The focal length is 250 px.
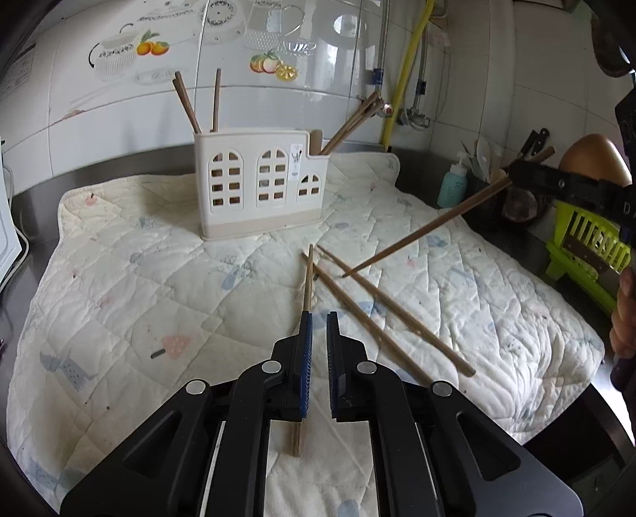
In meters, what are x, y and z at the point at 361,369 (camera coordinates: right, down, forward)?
(0.014, 0.038, 0.077)

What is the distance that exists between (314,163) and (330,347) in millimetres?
295

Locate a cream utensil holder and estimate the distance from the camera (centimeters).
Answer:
(260, 189), 30.7 centimeters

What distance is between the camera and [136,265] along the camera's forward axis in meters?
0.240

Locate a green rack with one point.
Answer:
(588, 242)

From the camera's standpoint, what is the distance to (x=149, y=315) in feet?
0.607

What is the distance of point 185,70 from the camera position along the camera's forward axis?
0.952 ft

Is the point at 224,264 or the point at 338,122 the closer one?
the point at 224,264

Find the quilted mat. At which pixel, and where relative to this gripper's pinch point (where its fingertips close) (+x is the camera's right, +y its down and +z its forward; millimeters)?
(139, 278), offset (-206, -10, 92)

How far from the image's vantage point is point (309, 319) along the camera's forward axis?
0.119 metres

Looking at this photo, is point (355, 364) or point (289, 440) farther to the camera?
point (289, 440)

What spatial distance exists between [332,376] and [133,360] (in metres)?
0.176

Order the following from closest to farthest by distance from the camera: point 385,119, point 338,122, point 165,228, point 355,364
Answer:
1. point 355,364
2. point 165,228
3. point 338,122
4. point 385,119

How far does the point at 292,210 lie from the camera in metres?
0.353

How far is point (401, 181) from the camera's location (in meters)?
0.649

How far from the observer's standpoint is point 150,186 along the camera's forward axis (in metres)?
0.344

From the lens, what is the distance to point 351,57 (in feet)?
1.357

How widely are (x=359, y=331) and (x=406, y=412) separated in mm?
155

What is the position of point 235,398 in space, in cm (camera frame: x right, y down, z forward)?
(-2.6, 4.3, 6.2)

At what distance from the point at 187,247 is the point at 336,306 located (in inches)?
8.00
